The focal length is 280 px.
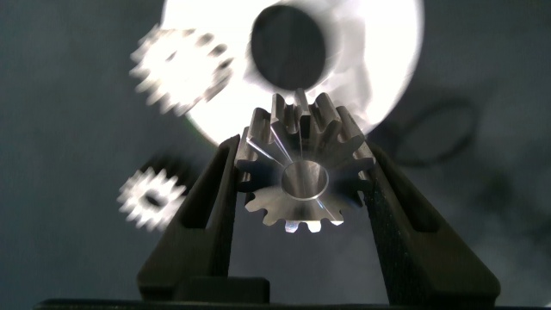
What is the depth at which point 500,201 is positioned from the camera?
20.0 centimetres

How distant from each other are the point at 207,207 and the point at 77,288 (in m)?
0.255

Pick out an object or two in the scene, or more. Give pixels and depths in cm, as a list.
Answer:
- white disc (392, 52): 15.4 cm
- larger gear (300, 168): 9.8 cm

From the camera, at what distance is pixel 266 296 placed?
0.061 metres

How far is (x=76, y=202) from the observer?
21.7 cm

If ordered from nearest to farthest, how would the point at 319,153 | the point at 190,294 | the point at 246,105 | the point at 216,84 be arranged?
the point at 190,294, the point at 319,153, the point at 216,84, the point at 246,105

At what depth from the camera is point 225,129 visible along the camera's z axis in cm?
17.5

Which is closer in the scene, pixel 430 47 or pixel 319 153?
pixel 319 153

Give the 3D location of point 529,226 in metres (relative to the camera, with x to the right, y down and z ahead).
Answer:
(0.190, 0.053, 0.207)

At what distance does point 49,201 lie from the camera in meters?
0.218

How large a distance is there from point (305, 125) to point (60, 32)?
0.171 metres

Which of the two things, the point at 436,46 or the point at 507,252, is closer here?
the point at 436,46

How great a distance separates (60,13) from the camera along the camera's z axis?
0.537 feet

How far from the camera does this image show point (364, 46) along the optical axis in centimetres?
15.4

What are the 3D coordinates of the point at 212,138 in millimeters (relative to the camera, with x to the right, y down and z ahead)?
(-40, -10, 178)

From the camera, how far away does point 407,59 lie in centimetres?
15.6

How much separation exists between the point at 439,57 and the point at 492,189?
0.106 m
